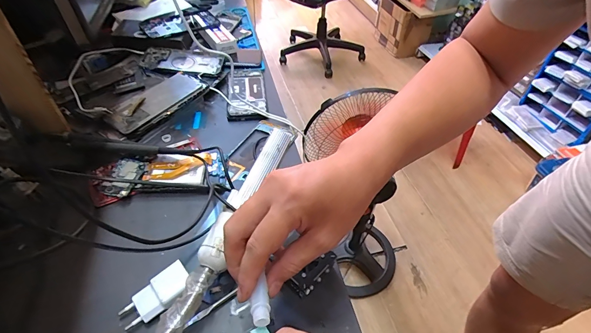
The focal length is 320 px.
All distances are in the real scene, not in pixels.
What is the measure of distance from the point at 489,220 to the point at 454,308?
45.3cm

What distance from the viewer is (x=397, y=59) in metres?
2.242

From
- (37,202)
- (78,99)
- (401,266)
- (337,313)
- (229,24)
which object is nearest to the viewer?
(337,313)

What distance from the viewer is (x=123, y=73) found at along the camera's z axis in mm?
609

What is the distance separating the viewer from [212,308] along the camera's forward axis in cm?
33.7

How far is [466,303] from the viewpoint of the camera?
1.127 meters

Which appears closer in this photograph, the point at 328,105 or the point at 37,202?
the point at 37,202

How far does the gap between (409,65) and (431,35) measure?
29.0cm

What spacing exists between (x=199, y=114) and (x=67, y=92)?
242 millimetres

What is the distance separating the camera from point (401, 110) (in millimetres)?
335

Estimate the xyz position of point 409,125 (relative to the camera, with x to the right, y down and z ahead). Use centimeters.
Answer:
(11.4, -4.2, 32.4)

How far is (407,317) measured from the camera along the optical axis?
3.536ft

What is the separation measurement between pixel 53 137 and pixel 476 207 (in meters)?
1.486

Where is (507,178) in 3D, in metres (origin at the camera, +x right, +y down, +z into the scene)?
(1.013, 0.055, 1.539)

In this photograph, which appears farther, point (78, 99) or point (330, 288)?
point (78, 99)

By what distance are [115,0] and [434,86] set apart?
2.503 feet

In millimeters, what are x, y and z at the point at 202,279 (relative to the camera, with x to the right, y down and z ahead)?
(-92, 111, 318)

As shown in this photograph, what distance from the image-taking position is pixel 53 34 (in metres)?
0.608

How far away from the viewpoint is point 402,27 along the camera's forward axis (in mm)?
2159

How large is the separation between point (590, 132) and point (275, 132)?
5.331 ft

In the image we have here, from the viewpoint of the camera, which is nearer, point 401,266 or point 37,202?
point 37,202

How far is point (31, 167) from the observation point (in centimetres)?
43.3

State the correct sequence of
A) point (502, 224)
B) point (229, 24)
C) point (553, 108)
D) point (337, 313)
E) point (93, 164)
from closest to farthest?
point (337, 313) < point (93, 164) < point (502, 224) < point (229, 24) < point (553, 108)
